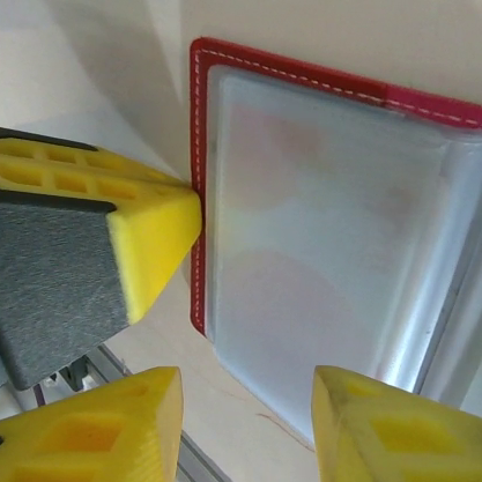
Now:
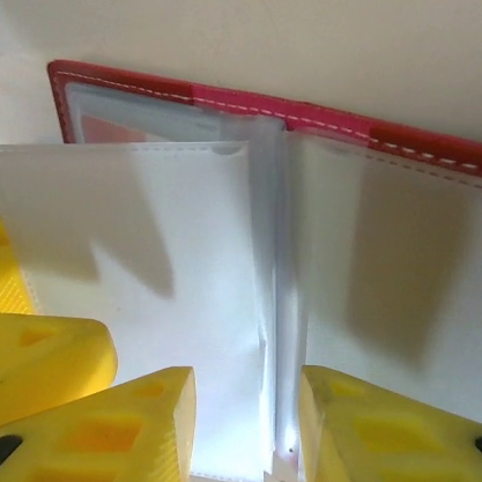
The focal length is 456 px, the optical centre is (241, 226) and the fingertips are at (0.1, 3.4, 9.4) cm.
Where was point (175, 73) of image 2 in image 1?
[357, 68]
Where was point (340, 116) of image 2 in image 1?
out of view
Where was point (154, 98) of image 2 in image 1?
[331, 95]
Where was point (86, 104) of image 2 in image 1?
[237, 91]
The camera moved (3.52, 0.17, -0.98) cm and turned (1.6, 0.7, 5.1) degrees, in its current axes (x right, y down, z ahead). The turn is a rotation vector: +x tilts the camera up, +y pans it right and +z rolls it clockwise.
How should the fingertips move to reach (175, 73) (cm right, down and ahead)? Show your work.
Same point in image 1: (357, 68)
Lens distortion: small
Without the rotation = (357, 68) rotated by (-1.6, -0.7, -5.1) degrees = (336, 73)
Parallax in x = 336 - 175 = 161 px
Pixels from centre = 336 - 241 = 95 px
Depth = (focal length * move right - pixels from centre * move ahead) / parallax = (456 * 3.52 - 95 * (-0.98)) / 161 = (1605.12 - (-93.1)) / 161 = 1698.22 / 161 = 10.5 cm
Right of the camera = (x - centre x) * depth / focal length = (175 - 241) * 10.5 / 456 = -1.5 cm
Down from the camera = (y - centre y) * depth / focal length = (73 - 226) * 10.5 / 456 = -3.5 cm
Offset = (right, down, depth) - fingertips = (-1.5, -3.5, 10.5) - (0.1, 3.4, 9.4) = (-1.6, -6.9, 1.1) cm
Would the fingertips close on that exact spot? no
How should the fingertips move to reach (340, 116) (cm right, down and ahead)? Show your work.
Same point in image 1: out of view, so can't triangulate
Estimated depth ≈ 7.5 cm
Right of the camera = (x - centre x) * depth / focal length = (340 - 241) * 7.5 / 456 = 1.6 cm
Down from the camera = (y - centre y) * depth / focal length = (116 - 226) * 7.5 / 456 = -1.8 cm
Offset = (right, down, depth) - fingertips = (1.6, -1.8, 7.5) - (0.1, 3.4, 9.4) = (1.5, -5.2, -1.9) cm
Would the fingertips close on that exact spot? no
